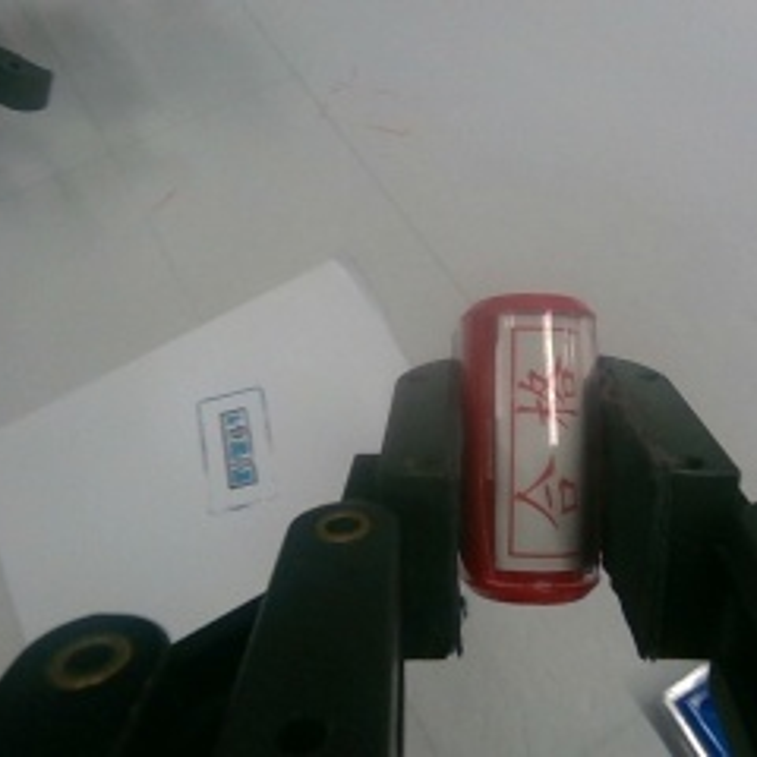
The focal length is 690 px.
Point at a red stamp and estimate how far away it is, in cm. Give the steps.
Location: (528, 458)
Endpoints: (528, 294), (528, 604)
Size in the image = 604 - 294 = 310 px
True size: about 4.4 cm
Distance = focal length * true size / size in the image = 690 * 4.4 / 310 = 9.8 cm
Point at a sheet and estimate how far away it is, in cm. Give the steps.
Location: (162, 474)
Endpoints: (8, 575), (406, 369)
Size in the image = sqrt((406 - 8)^2 + (575 - 369)^2) = 448 px
True size: about 14.6 cm
Distance = focal length * true size / size in the image = 690 * 14.6 / 448 = 22.5 cm
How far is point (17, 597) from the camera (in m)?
0.22
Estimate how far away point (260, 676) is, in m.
0.05
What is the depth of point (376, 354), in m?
0.26
